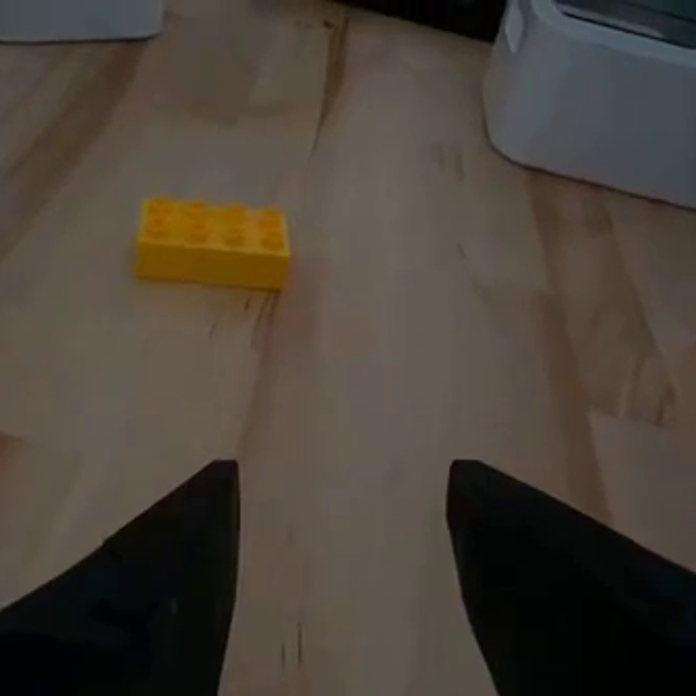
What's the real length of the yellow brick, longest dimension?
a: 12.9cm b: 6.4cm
b
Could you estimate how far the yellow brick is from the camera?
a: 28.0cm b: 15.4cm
a
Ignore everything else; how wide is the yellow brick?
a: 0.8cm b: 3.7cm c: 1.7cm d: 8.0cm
b
